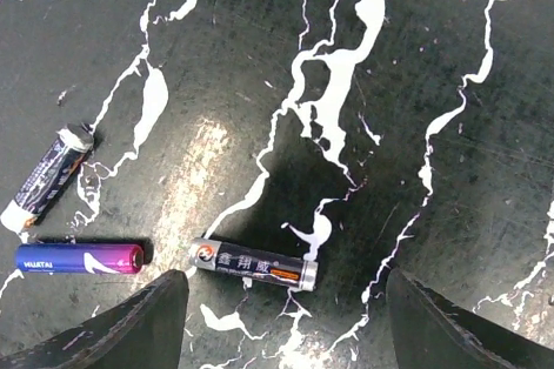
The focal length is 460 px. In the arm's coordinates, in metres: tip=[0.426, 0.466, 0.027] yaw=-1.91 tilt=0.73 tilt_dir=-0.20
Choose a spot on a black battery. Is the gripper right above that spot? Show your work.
Black battery: at (254, 266)
Going straight down, the gripper lands at: (288, 283)
Error right in the picture ≈ -0.011 m
Error up in the picture ≈ 0.005 m
Picture right, in the arm's axes = (cos(yaw), sin(yaw)) = (cos(-1.91), sin(-1.91)) = (-0.333, -0.943)
Picture up, in the arm's axes = (-sin(yaw), cos(yaw)) = (0.943, -0.333)
Move = error right * picture right + error up * picture up = -0.011 * (-0.333, -0.943) + 0.005 * (0.943, -0.333) = (0.008, 0.009) m
Target = tip + move = (0.426, 0.466) + (0.008, 0.009) = (0.434, 0.475) m
Length of the move = sqrt(0.008^2 + 0.009^2) = 0.012 m
Lined up (within 0.02 m)? 0.012 < 0.02, so yes
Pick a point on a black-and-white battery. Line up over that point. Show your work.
Black-and-white battery: at (45, 181)
Going straight down, the gripper lands at: (288, 283)
Error right in the picture ≈ -0.080 m
Error up in the picture ≈ 0.034 m
Picture right, in the arm's axes = (cos(yaw), sin(yaw)) = (cos(-1.91), sin(-1.91)) = (-0.333, -0.943)
Picture up, in the arm's axes = (-sin(yaw), cos(yaw)) = (0.943, -0.333)
Move = error right * picture right + error up * picture up = -0.080 * (-0.333, -0.943) + 0.034 * (0.943, -0.333) = (0.059, 0.064) m
Target = tip + move = (0.426, 0.466) + (0.059, 0.064) = (0.485, 0.530) m
Length of the move = sqrt(0.059^2 + 0.064^2) = 0.087 m
Lined up before moving (within 0.02 m)? 0.087 >= 0.02, so no
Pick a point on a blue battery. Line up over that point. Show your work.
Blue battery: at (78, 257)
Going straight down, the gripper lands at: (288, 283)
Error right in the picture ≈ -0.072 m
Error up in the picture ≈ 0.008 m
Picture right, in the arm's axes = (cos(yaw), sin(yaw)) = (cos(-1.91), sin(-1.91)) = (-0.333, -0.943)
Picture up, in the arm's axes = (-sin(yaw), cos(yaw)) = (0.943, -0.333)
Move = error right * picture right + error up * picture up = -0.072 * (-0.333, -0.943) + 0.008 * (0.943, -0.333) = (0.032, 0.065) m
Target = tip + move = (0.426, 0.466) + (0.032, 0.065) = (0.458, 0.531) m
Length of the move = sqrt(0.032^2 + 0.065^2) = 0.072 m
Lined up before moving (within 0.02 m)? 0.072 >= 0.02, so no
